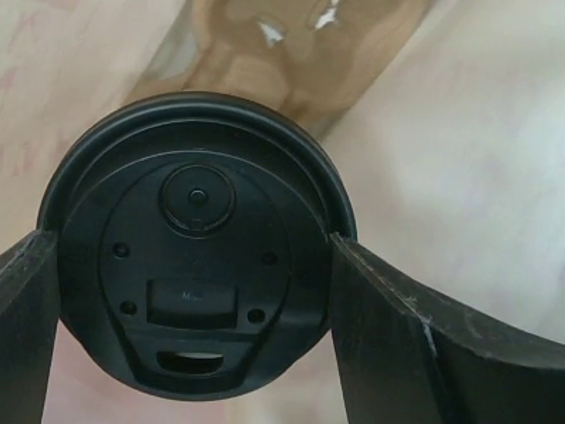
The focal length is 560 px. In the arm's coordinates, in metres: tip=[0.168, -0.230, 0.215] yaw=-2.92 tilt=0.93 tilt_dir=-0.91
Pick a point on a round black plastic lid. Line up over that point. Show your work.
Round black plastic lid: at (195, 208)
Where the gripper would land: (195, 245)
Offset right in the image ≈ 0.003 m
Offset up in the image ≈ 0.011 m
Image right, in the arm's axes = (cos(yaw), sin(yaw)) = (cos(-2.92), sin(-2.92)) = (-0.976, -0.220)
Image up, in the arm's axes = (-sin(yaw), cos(yaw)) = (0.220, -0.976)
Move = offset right * image right + offset up * image up = 0.003 * (-0.976, -0.220) + 0.011 * (0.220, -0.976) = (-0.001, -0.011) m
New position = tip + move = (0.168, -0.230) + (-0.001, -0.011) = (0.167, -0.241) m
Distance to move = sqrt((-0.001)^2 + (-0.011)^2) = 0.011 m
Lined up already (within 0.02 m)? 0.011 < 0.02, so yes
